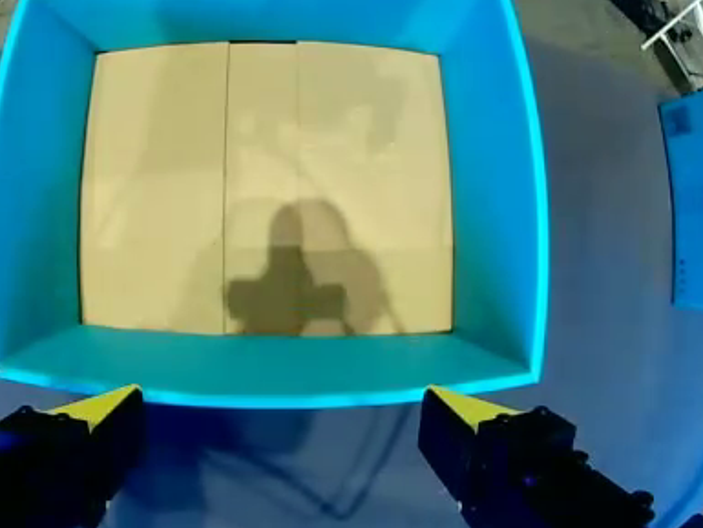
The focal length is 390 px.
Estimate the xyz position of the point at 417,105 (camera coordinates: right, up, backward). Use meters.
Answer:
(0.068, 0.152, -0.350)

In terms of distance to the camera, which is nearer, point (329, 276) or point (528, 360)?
point (528, 360)

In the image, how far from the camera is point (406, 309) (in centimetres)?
35.2

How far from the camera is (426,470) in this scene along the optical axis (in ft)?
1.23

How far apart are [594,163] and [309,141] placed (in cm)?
34.9

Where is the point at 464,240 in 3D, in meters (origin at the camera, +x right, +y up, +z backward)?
(0.103, 0.020, -0.339)

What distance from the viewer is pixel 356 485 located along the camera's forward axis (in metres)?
0.36

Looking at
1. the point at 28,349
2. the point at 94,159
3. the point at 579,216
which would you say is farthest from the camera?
the point at 579,216

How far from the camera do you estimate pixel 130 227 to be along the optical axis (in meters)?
0.31

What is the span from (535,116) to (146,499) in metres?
0.50

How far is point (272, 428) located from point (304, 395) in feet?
0.55

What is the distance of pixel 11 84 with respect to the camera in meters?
0.17

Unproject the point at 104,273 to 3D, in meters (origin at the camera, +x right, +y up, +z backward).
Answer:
(-0.225, -0.011, -0.304)

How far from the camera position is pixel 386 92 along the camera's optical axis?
0.34m

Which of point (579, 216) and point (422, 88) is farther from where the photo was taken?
point (579, 216)

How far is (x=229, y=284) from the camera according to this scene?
1.069 feet

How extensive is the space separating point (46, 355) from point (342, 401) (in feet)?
0.68

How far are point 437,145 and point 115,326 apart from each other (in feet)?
1.15

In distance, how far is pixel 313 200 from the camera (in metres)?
0.34

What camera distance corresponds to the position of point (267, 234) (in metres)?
0.33

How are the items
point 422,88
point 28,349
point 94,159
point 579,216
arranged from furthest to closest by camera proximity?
1. point 579,216
2. point 422,88
3. point 94,159
4. point 28,349

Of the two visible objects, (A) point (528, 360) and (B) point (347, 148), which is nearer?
(A) point (528, 360)

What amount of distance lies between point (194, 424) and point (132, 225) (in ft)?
0.66
